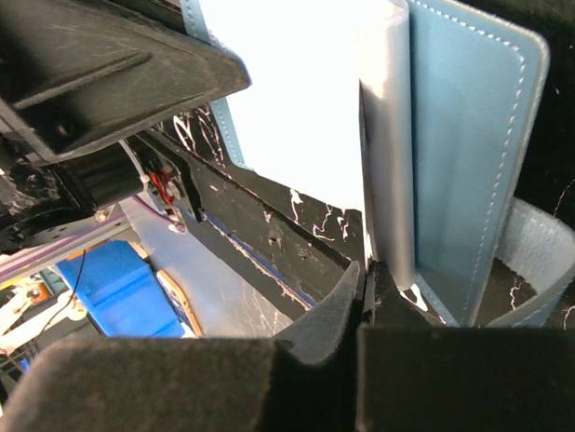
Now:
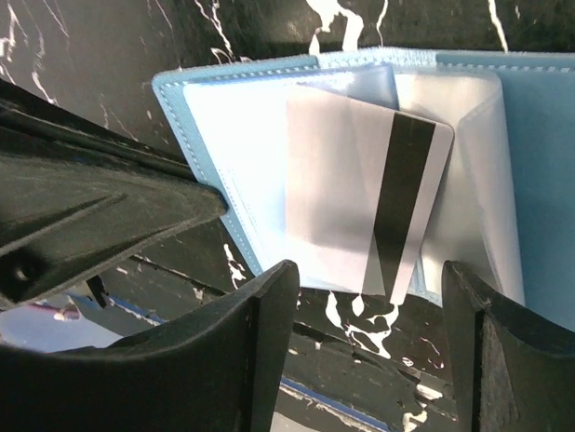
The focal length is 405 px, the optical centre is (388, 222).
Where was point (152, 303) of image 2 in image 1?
[233, 223]
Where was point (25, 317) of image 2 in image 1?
[153, 226]
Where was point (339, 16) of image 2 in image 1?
out of view
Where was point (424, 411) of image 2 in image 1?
hidden
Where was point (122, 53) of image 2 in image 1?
out of view
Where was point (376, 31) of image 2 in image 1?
out of view
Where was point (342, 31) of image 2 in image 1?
out of view
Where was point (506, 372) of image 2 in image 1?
on the gripper
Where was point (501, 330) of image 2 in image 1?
on the gripper
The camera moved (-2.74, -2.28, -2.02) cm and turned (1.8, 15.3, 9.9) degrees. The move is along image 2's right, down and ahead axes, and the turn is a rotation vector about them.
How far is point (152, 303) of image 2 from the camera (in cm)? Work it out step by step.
In image 1: (233, 223)
Lens distortion: small
Without the rotation = (233, 223) rotated by (-1.8, -15.3, -9.9) degrees = (96, 278)
Shift in x = 96 - 152 = -56 px
Pixels from centre = 96 - 388 = -292 px
Depth = (focal length * move right - pixels from centre * move ahead) / shift = (405 * (-2.74) - (-292) * (-2.02)) / (-56) = (-1109.7 - 589.84) / (-56) = -1699.54 / (-56) = 30.3 cm
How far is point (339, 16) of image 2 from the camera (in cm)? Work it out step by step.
In image 1: out of view, so can't triangulate
Depth: about 12.5 cm
